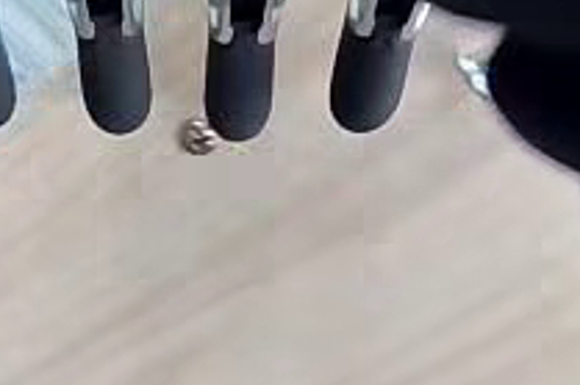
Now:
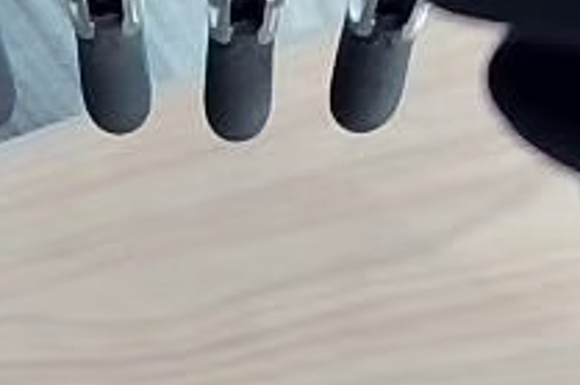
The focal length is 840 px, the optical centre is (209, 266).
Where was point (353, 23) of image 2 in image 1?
on the gripper
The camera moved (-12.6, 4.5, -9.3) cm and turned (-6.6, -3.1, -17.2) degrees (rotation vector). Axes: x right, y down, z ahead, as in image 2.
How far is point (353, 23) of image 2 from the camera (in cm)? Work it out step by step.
Same point in image 1: it moves with the camera, so can't triangulate
Estimated depth: about 14.8 cm
